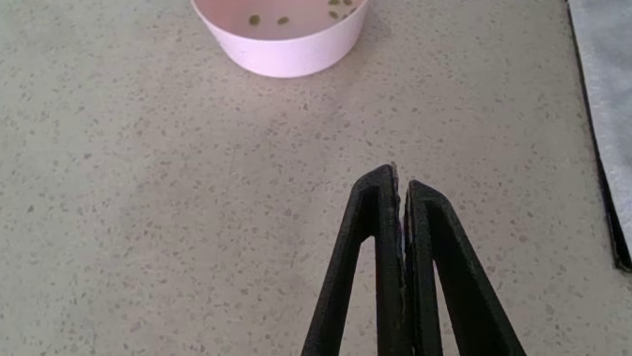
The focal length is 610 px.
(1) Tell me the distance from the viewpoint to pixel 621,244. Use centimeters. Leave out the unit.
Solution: 33.5
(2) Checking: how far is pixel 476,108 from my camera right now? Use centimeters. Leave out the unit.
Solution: 40.0
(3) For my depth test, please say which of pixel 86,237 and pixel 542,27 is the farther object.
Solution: pixel 542,27
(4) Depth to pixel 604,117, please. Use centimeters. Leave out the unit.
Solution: 37.8
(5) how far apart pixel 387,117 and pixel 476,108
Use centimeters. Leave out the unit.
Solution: 5.9
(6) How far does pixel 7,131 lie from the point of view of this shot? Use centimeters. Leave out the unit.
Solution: 41.2
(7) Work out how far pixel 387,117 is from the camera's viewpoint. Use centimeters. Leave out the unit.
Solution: 39.9
